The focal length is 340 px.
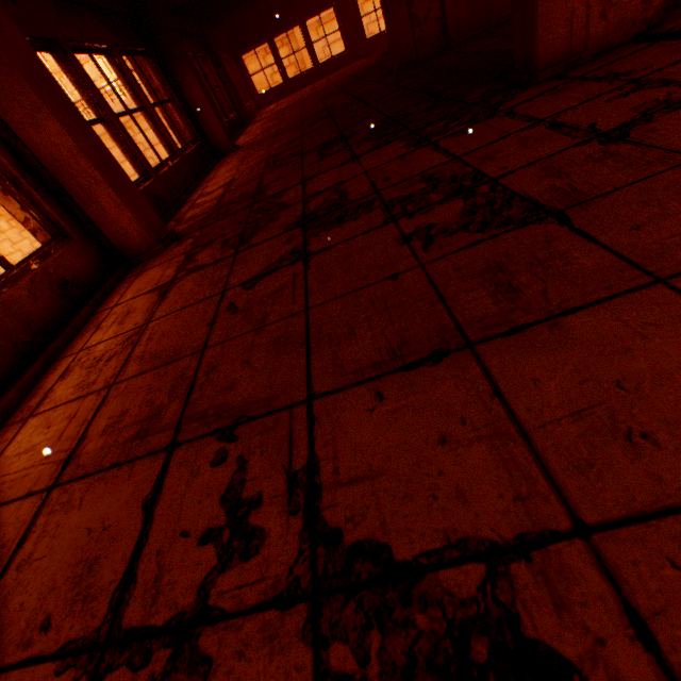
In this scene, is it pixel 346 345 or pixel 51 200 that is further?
pixel 51 200

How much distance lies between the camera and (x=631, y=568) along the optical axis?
0.59m

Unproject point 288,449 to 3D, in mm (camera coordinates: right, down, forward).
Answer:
(-159, 336, 1049)

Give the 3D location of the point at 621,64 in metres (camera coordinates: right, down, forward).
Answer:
(1.97, -1.93, 2.38)

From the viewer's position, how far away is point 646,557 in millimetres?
591

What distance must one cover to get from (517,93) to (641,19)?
38.4 inches

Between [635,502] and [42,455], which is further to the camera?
[42,455]

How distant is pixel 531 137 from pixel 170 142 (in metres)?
5.73

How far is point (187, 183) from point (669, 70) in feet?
19.2

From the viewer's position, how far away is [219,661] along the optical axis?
716mm

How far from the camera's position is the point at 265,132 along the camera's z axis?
26.2ft

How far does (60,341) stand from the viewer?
2.44 m

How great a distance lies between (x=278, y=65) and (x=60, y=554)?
1793 centimetres

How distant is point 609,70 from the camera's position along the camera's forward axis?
239cm

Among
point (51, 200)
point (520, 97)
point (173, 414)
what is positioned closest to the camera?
point (173, 414)

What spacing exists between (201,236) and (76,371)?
5.64ft

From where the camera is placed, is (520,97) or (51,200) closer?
(520,97)

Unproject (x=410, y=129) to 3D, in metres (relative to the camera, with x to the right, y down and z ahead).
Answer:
(0.67, -2.03, 3.27)

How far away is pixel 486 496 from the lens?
29.6 inches

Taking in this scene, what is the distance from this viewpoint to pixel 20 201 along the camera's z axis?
9.07 ft

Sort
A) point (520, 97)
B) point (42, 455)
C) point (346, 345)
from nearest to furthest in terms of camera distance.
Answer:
point (346, 345), point (42, 455), point (520, 97)

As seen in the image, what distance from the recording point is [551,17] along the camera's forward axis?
8.43 feet

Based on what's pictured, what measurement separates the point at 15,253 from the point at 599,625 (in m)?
52.8
